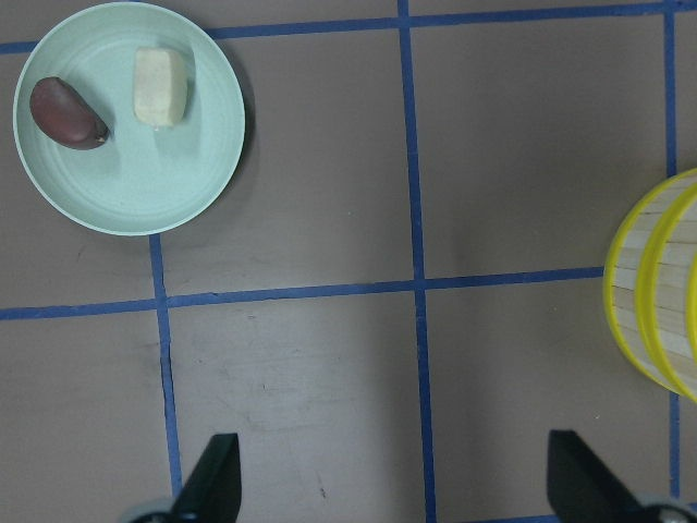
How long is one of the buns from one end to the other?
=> I'd guess 6.3 cm.
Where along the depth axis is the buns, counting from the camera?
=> The depth is 42.9 cm.
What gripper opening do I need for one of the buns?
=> Just about 4.2 cm.
